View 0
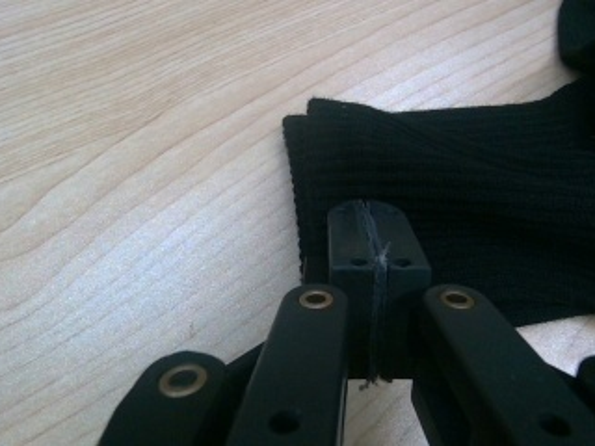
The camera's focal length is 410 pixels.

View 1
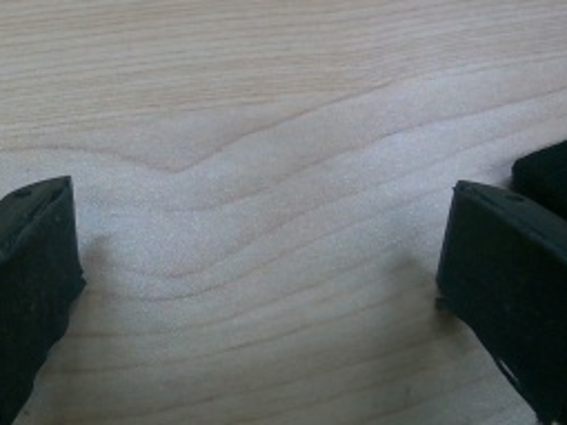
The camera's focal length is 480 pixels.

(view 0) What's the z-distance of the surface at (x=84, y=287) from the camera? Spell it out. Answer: twelve centimetres
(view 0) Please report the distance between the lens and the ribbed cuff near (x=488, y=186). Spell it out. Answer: ten centimetres
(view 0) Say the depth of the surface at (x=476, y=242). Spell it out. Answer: ten centimetres
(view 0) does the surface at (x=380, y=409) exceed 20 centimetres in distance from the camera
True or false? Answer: false
